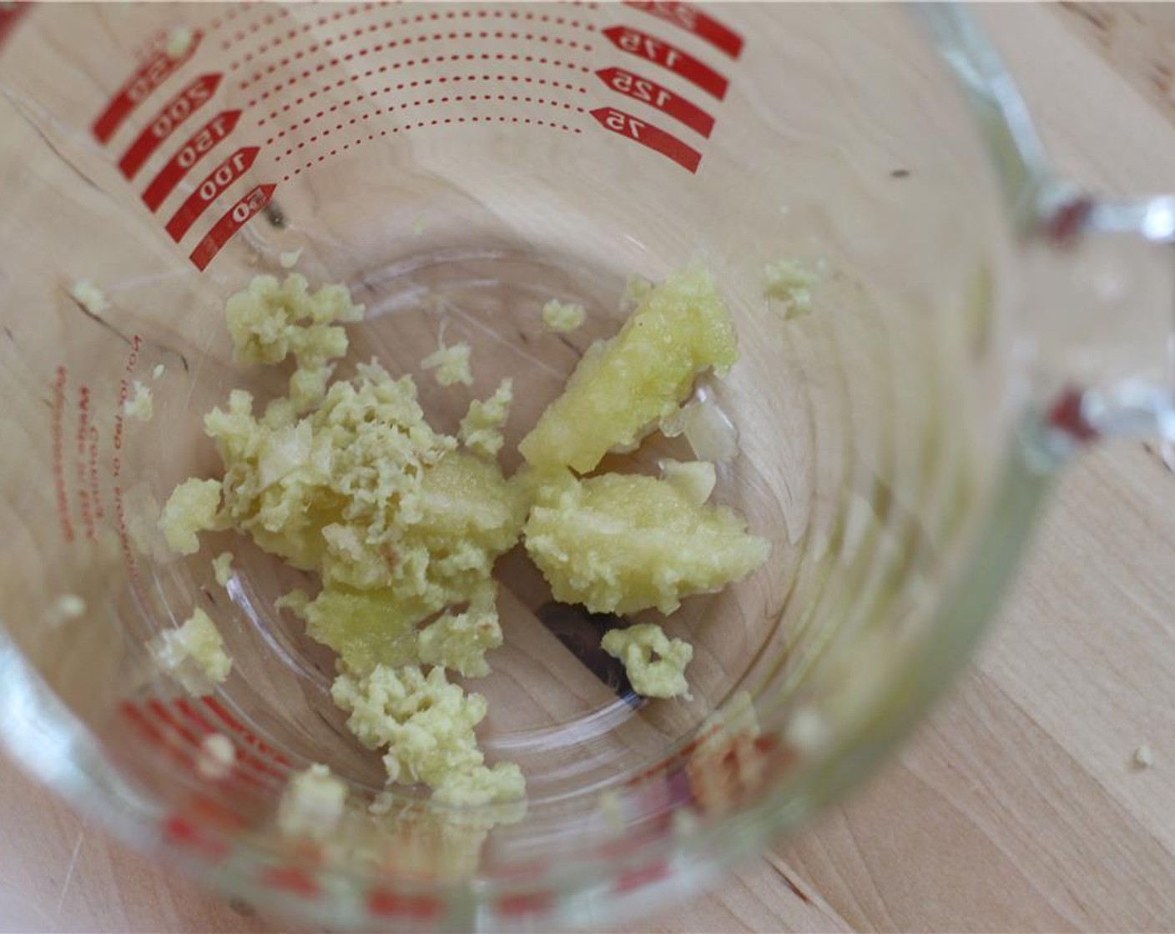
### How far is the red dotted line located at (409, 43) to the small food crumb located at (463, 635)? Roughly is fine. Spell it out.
six centimetres

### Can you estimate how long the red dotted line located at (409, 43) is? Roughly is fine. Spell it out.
three centimetres

